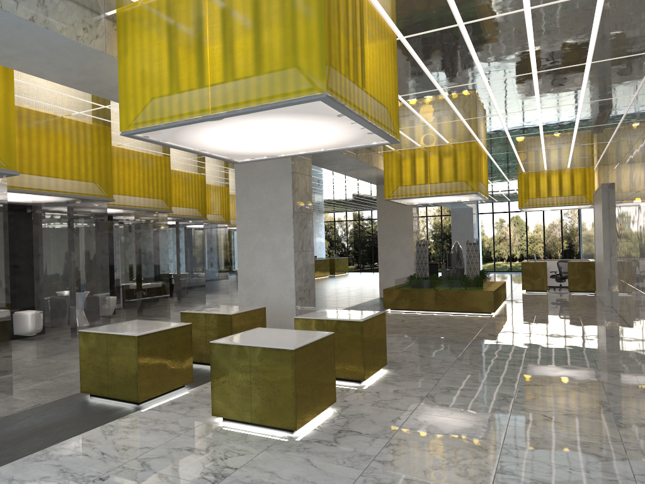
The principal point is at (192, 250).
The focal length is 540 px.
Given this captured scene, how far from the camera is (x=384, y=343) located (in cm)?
1052

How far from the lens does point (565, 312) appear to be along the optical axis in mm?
18591

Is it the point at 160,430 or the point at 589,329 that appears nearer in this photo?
the point at 160,430

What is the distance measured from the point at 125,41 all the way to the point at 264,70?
2.32 metres

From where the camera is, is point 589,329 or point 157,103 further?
point 589,329

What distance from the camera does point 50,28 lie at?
7.00 m

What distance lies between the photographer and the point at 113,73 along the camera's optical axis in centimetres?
874

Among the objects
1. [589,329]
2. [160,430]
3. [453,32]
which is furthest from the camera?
[589,329]

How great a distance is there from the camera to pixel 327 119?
23.5ft

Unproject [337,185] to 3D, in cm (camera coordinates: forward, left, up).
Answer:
(3005, -814, 361)

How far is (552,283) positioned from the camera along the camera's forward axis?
28.7 metres

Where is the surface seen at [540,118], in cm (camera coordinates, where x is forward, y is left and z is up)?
(1529, -993, 373)

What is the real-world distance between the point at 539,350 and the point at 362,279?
93.4ft

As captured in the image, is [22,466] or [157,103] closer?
[22,466]

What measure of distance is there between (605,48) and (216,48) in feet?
25.5

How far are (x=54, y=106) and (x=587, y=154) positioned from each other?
68.6 ft

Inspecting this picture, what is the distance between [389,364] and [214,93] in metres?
7.16

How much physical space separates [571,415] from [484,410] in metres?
1.09

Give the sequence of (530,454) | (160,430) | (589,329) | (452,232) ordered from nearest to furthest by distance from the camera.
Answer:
(530,454) < (160,430) < (589,329) < (452,232)

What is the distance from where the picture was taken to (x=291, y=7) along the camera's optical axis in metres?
6.22

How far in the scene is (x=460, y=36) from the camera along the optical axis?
8.94 m

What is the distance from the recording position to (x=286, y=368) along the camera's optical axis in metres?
6.96

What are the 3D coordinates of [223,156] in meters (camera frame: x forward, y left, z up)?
(9.80, -0.58, 1.71)
